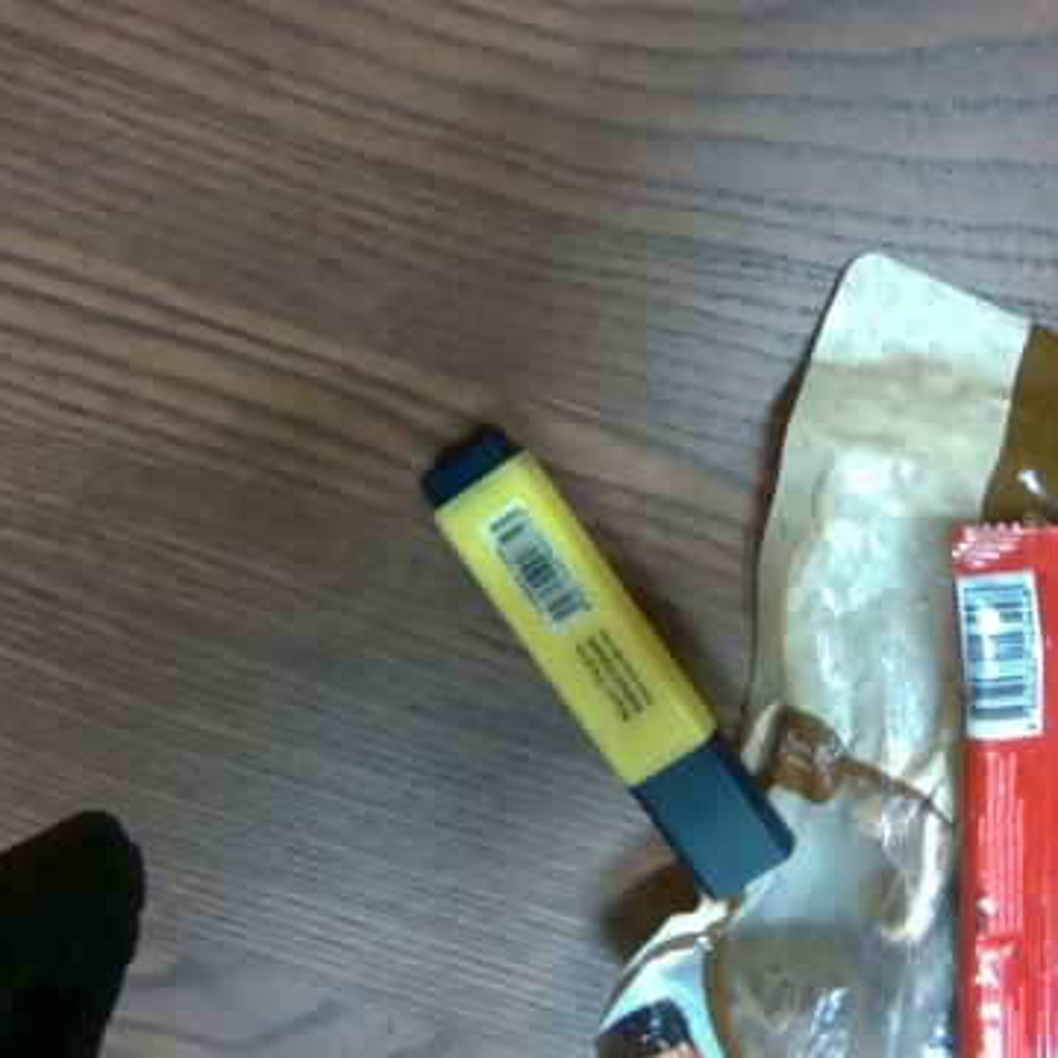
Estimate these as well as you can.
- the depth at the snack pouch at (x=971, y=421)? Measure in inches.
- It's about 8.0 in away.
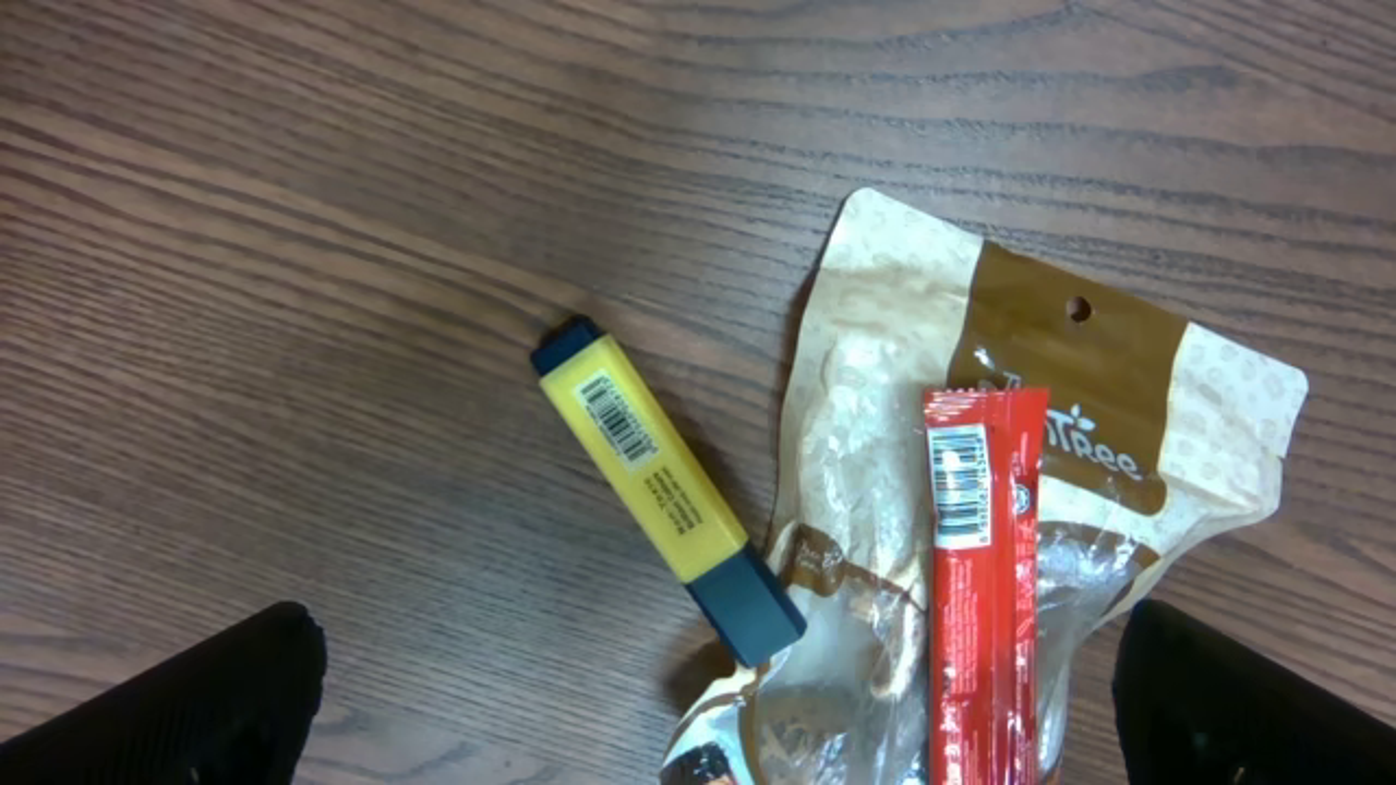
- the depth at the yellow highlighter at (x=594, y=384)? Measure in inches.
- It's about 8.0 in away.
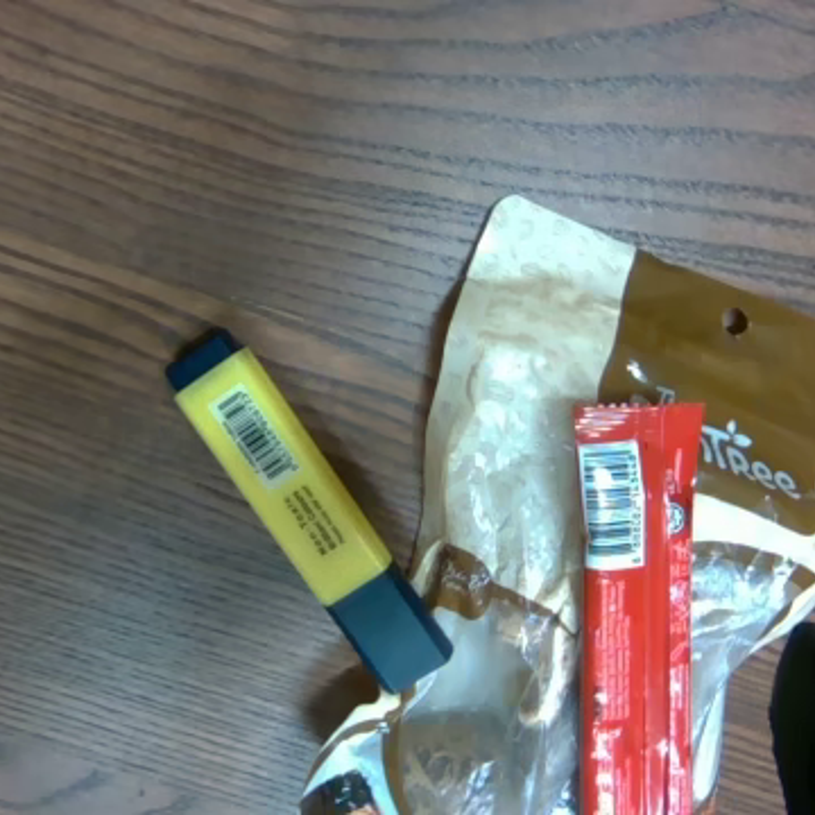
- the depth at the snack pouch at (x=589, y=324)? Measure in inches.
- It's about 8.0 in away.
